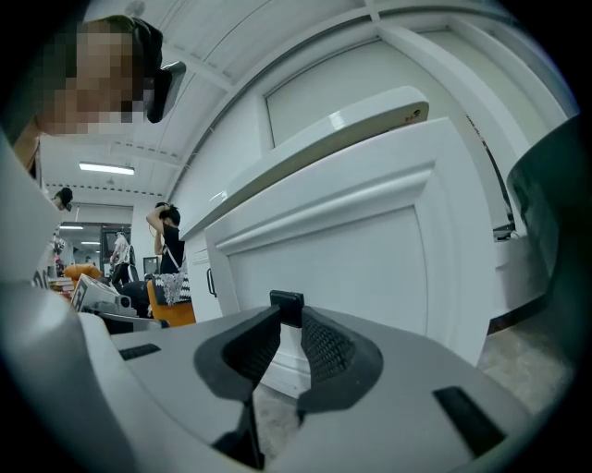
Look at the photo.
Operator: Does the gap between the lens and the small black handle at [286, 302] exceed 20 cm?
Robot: no
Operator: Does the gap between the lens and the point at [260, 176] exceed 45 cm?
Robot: no
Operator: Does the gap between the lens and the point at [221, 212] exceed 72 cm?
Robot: no
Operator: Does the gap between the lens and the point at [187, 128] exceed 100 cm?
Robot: yes
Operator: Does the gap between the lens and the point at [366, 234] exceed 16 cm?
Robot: no
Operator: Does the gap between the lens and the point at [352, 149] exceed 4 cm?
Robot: yes
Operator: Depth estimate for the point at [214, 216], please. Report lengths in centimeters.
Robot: 42.9
